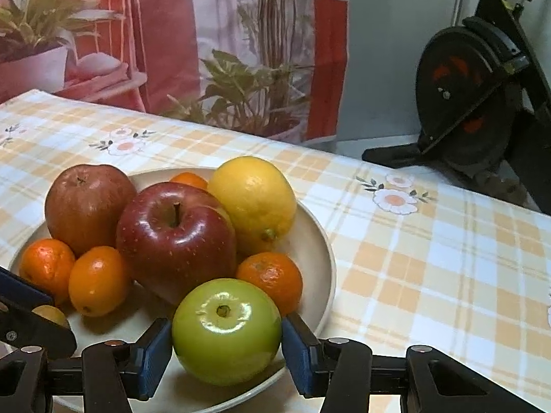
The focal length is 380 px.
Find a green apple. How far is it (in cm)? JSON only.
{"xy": [227, 331], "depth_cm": 13.0}
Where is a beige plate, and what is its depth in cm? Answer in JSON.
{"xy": [316, 237], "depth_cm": 22.2}
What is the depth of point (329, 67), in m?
0.847
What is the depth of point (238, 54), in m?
0.752
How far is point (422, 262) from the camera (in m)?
0.235
